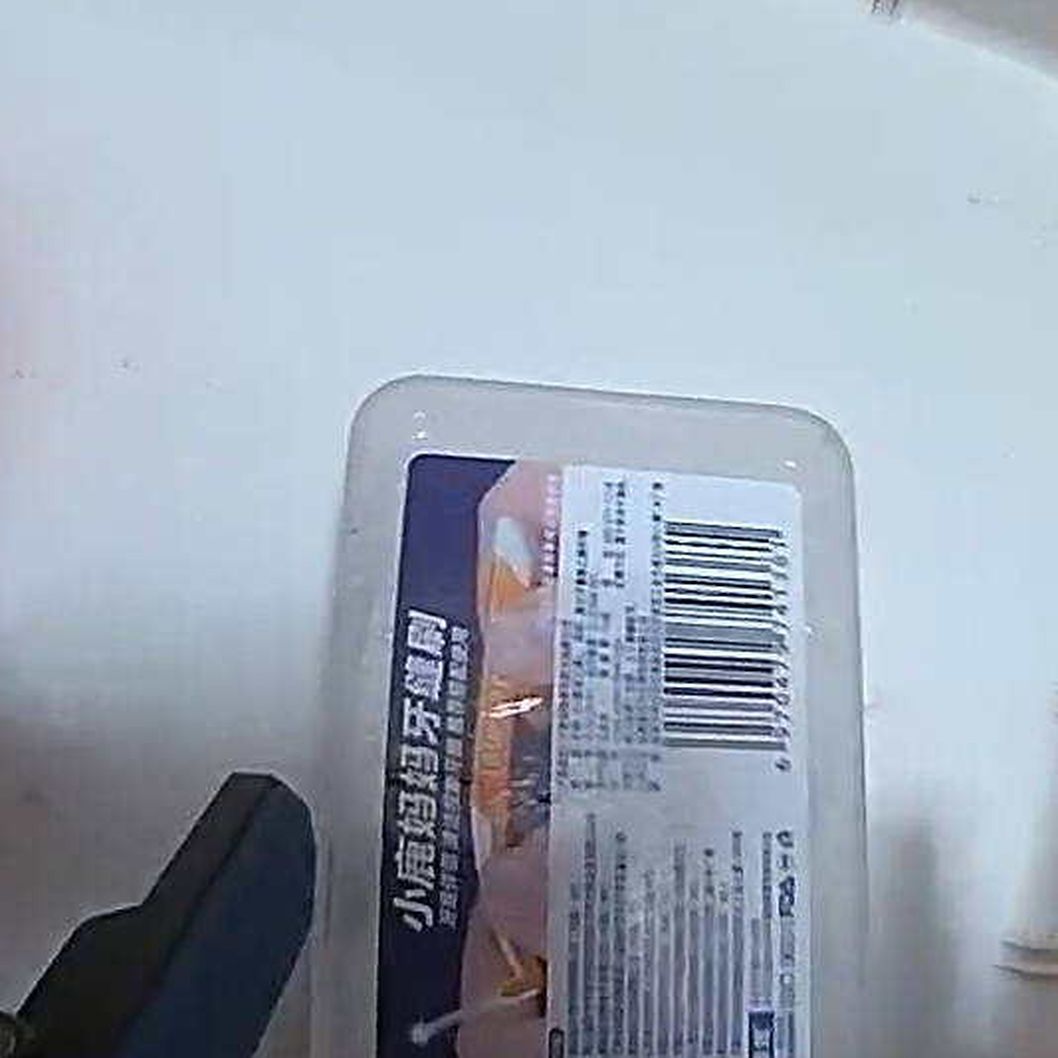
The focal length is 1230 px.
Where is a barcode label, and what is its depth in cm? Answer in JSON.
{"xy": [720, 569], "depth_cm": 13.4}
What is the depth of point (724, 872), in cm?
12.2
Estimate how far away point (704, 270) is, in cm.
18.5
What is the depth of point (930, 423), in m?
0.183
